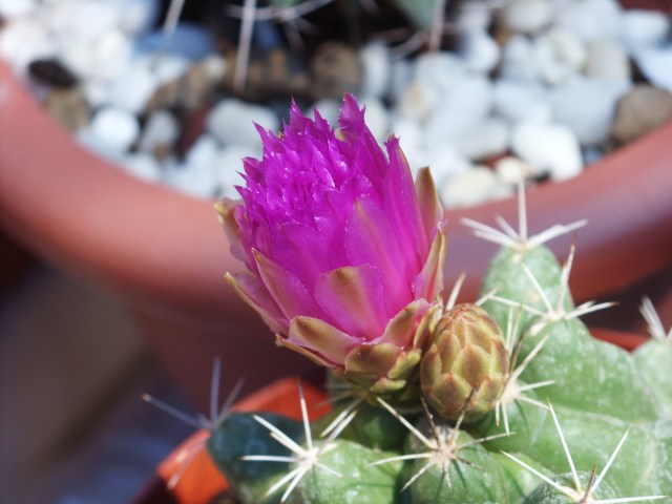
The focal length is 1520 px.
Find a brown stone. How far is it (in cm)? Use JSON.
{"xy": [335, 70], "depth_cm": 41.1}
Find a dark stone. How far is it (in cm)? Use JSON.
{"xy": [51, 74], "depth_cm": 42.6}
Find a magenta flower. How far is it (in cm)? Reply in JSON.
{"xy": [340, 247], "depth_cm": 22.9}
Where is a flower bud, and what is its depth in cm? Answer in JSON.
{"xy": [464, 363], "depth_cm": 24.0}
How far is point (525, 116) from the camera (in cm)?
39.6
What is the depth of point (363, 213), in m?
0.23
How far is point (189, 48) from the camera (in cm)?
44.2
